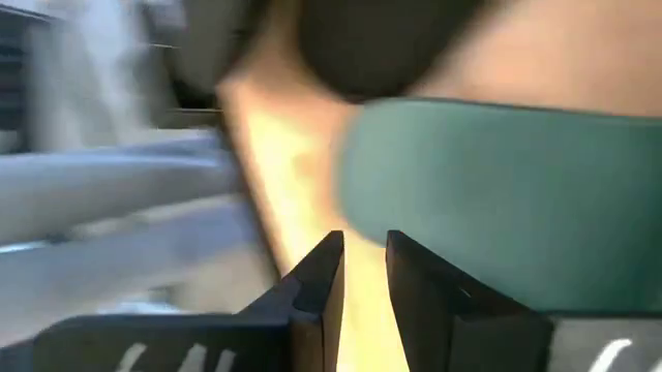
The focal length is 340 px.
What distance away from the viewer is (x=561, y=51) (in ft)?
0.502

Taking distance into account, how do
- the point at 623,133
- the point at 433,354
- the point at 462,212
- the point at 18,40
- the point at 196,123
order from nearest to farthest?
1. the point at 433,354
2. the point at 623,133
3. the point at 462,212
4. the point at 196,123
5. the point at 18,40

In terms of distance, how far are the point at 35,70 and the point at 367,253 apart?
239.4 cm

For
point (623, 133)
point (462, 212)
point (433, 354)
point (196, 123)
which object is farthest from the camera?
point (196, 123)

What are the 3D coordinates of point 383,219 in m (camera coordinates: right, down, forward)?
(0.028, 0.019, 0.204)

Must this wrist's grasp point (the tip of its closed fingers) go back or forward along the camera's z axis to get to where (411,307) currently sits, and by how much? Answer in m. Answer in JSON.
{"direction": "back", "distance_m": 0.028}

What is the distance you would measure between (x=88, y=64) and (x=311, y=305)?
2.155m

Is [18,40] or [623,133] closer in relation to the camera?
[623,133]

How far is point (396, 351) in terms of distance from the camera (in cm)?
22.1

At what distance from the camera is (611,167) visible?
5.51 inches

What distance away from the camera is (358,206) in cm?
21.1

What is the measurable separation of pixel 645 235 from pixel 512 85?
0.086 meters

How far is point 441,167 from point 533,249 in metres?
0.060

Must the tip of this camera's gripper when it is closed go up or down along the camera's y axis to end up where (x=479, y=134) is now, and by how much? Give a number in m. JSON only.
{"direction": "up", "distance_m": 0.045}

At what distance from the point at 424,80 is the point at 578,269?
0.384 feet

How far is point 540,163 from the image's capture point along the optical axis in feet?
0.506

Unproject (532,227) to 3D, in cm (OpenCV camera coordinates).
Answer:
(9.4, 1.9, 16.0)

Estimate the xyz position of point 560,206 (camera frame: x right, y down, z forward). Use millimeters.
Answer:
(102, 9, 152)

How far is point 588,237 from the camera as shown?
14.9 cm

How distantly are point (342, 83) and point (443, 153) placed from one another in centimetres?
6.9

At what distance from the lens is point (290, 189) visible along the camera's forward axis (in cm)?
22.9

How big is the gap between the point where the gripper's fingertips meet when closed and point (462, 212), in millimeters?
90

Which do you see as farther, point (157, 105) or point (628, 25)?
point (157, 105)

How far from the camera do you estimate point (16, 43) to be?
1726 mm

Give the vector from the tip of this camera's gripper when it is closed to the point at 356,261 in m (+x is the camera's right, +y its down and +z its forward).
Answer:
(0.003, 0.030, 0.110)

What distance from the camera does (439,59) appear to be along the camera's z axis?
0.562 ft

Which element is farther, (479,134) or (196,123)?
(196,123)
